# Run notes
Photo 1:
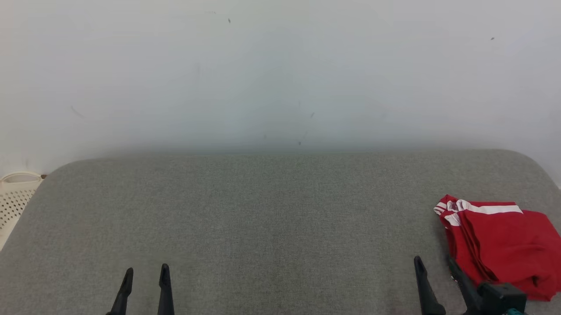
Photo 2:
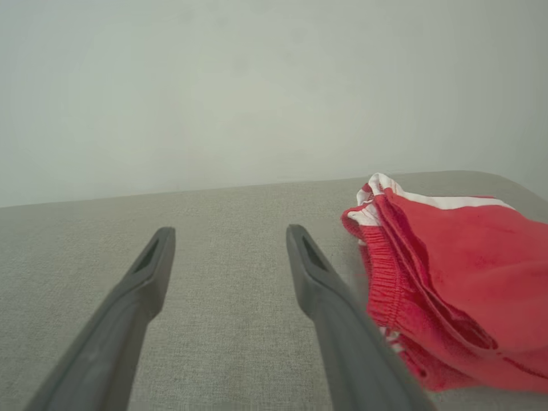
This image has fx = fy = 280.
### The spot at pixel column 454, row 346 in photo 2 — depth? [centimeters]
16.9 cm

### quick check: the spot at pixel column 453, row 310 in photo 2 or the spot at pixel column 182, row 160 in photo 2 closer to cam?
The spot at pixel column 453, row 310 in photo 2

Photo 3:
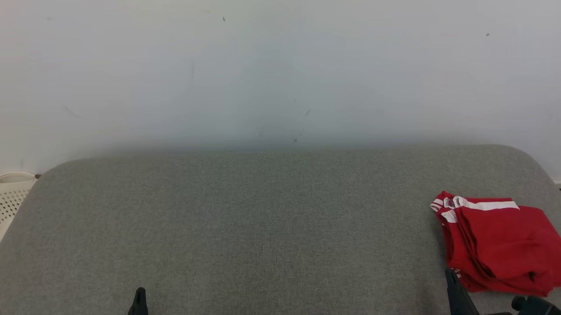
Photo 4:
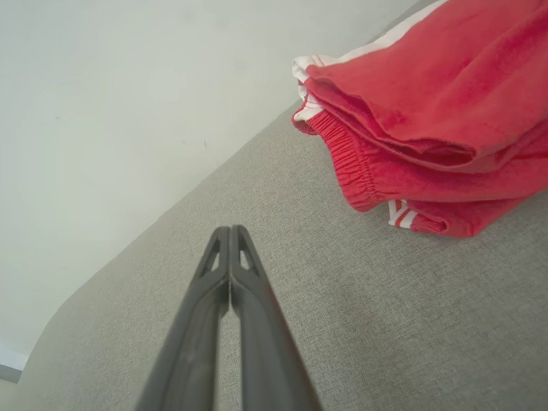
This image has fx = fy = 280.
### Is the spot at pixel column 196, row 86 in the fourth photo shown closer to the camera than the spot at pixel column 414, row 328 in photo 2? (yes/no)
No

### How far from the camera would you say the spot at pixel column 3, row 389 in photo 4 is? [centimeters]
85.0 cm

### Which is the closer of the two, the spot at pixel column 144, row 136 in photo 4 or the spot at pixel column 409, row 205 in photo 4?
The spot at pixel column 409, row 205 in photo 4

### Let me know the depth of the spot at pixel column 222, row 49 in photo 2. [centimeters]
53.4 cm

